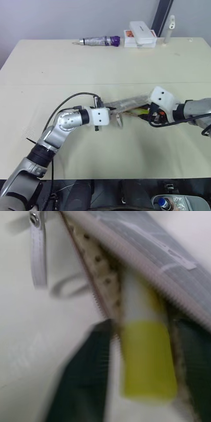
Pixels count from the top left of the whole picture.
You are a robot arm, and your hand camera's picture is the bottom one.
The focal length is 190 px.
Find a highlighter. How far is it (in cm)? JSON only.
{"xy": [145, 360], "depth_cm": 8.6}
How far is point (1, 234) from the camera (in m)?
0.161
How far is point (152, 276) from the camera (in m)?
0.093
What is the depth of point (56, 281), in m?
0.159
